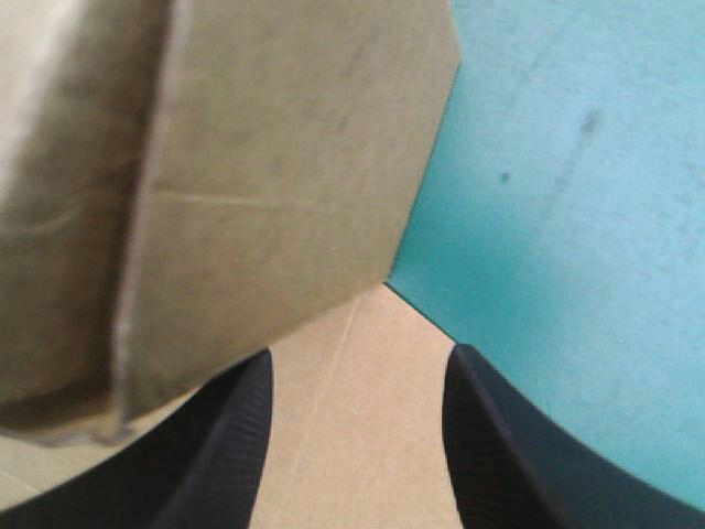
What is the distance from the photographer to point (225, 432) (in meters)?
0.084

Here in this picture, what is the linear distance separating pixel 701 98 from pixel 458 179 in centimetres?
9.3

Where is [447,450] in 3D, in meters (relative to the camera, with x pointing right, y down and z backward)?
(0.020, 0.044, -0.115)

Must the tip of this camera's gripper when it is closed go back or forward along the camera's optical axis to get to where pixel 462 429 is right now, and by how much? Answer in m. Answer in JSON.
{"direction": "back", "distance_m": 0.019}

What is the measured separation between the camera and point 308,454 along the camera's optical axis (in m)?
0.252

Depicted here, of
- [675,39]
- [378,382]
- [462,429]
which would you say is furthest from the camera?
[378,382]

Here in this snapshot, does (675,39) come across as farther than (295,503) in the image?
No

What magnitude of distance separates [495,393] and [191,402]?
0.052m

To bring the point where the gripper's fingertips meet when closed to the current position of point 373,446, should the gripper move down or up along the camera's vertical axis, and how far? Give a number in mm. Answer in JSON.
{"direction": "down", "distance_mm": 61}

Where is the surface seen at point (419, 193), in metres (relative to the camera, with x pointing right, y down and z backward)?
(0.029, -0.020, -0.234)

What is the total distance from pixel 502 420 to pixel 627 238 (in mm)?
155

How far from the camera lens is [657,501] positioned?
66mm

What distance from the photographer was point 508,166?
0.224m

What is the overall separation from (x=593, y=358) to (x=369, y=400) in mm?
95

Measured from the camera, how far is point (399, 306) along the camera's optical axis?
23.8cm

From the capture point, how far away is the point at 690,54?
20.5cm

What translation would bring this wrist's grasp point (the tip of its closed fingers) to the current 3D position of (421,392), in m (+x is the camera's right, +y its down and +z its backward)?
(0.029, 0.035, -0.116)

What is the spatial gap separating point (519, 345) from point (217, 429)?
0.562 feet

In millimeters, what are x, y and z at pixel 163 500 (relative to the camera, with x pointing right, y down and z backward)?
(-22, 30, -64)

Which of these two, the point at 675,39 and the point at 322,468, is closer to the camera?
the point at 675,39

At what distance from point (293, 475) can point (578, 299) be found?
0.150 m

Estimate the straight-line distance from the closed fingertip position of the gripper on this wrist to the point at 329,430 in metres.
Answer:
0.139

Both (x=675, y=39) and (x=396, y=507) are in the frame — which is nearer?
(x=675, y=39)

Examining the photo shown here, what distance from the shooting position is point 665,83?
0.208m

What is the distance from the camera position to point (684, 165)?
20.8 centimetres

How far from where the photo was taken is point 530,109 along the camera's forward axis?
22.1cm

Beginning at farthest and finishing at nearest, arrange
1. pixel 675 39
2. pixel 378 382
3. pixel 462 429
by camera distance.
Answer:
pixel 378 382 → pixel 675 39 → pixel 462 429
